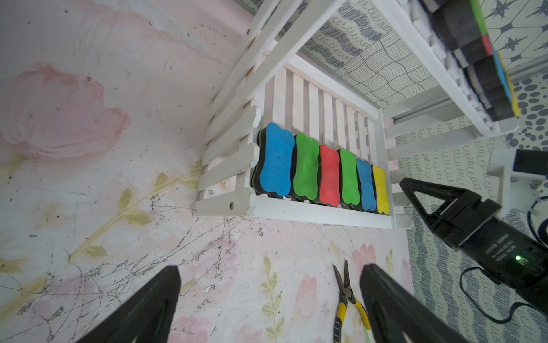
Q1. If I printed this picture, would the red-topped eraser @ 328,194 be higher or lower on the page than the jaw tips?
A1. In the picture, the red-topped eraser @ 328,194 appears higher than the jaw tips.

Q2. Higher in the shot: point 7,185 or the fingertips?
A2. In the shot, point 7,185 appears higher than the fingertips.

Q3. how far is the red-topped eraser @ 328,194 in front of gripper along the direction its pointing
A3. Roughly 0.130 m.

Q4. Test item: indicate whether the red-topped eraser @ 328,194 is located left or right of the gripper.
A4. The answer is right.

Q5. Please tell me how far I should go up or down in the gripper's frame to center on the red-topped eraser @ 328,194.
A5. Go 0.044 m down.

